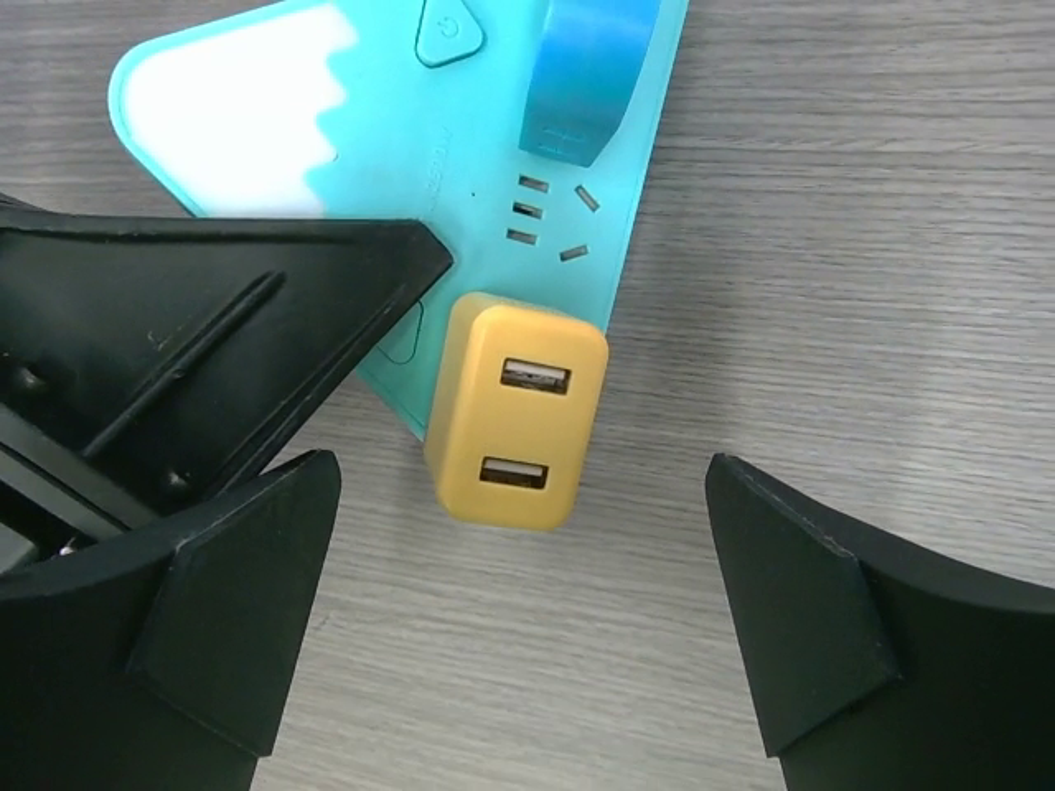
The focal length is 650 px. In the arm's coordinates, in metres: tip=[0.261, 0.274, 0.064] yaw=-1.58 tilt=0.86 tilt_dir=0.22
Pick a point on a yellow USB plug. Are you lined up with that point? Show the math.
Yellow USB plug: pixel (516, 412)
Spot straight below the gripper: (517, 472)
Gap right in the picture ≈ 0.010 m
Gap up in the picture ≈ 0.017 m
Picture right, in the arm's axes = (cos(yaw), sin(yaw)) = (cos(-1.58), sin(-1.58)) = (-0.009, -1.000)
Picture up, in the arm's axes = (-sin(yaw), cos(yaw)) = (1.000, -0.009)
Move = gap right × picture right + gap up × picture up = 0.010 × (-0.009, -1.000) + 0.017 × (1.000, -0.009) = (0.017, -0.010) m
Goal = tip + move = (0.261, 0.274) + (0.017, -0.010) = (0.278, 0.264) m
Distance to move = √(0.017² + (-0.010)²) = 0.01972 m
Lined up (within 0.02 m)? 0.01972 < 0.02, so yes
